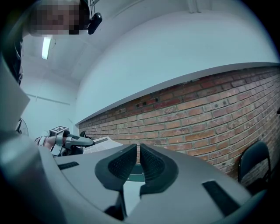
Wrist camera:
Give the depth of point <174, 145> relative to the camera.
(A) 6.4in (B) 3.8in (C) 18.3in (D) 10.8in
C
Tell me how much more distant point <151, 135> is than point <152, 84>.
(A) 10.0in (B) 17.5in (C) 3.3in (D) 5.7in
C
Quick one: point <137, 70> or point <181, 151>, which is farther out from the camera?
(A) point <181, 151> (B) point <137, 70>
B
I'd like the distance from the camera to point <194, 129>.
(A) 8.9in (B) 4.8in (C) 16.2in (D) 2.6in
C
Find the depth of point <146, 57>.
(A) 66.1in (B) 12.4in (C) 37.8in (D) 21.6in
D
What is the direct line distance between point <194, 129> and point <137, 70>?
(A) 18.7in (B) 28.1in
B
